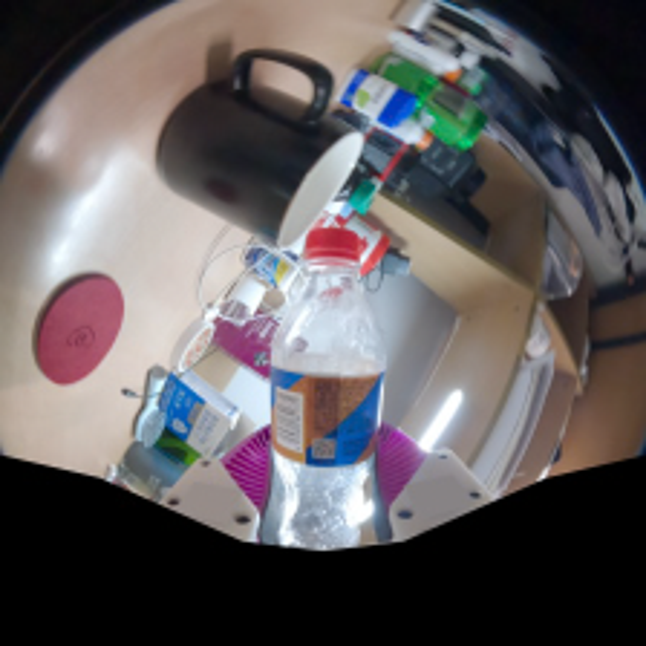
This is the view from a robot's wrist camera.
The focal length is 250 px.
[request] What's the spatial distance between the pale table near <131, 232> and the black kettle-like jug near <246, 145>? Tell me briefly.
[reply] That's roughly 10.5 centimeters.
[request] What's the spatial distance between pixel <289, 272> and pixel <154, 485>? Tell me briefly.
[reply] That's roughly 44.4 centimeters.
[request] What's the spatial distance between pixel <160, 402> and pixel <416, 203>? Tell me briefly.
[reply] That's roughly 89.7 centimeters.
[request] What's the spatial distance between pixel <214, 321> and pixel <480, 197>? Tell me briefly.
[reply] That's roughly 83.3 centimeters.
[request] From the camera, how far is the pale table near <131, 232>? Tell me briefly.
[reply] It's 12.7 centimeters away.
[request] The black kettle-like jug near <246, 145> is how far from the camera? Tell me briefly.
[reply] Looks like 9.4 centimeters.
